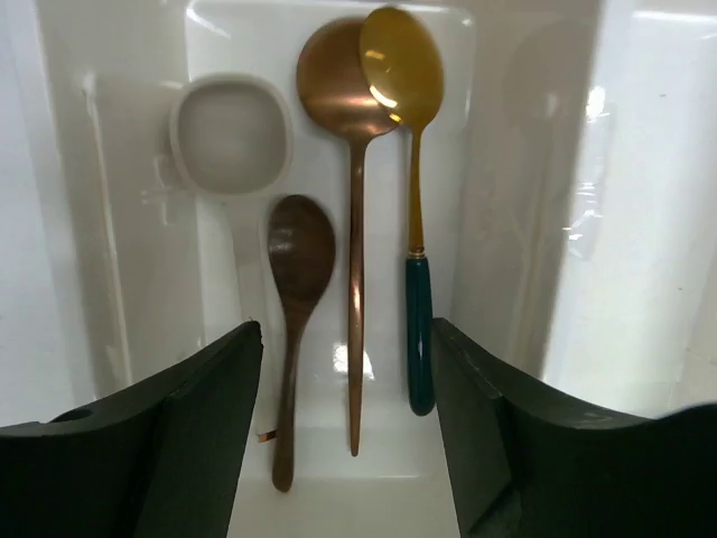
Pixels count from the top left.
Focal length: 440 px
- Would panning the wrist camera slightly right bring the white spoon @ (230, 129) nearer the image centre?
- no
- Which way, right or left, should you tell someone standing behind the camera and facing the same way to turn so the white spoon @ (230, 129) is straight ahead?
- left
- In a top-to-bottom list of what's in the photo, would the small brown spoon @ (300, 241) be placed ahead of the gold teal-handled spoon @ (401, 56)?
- no
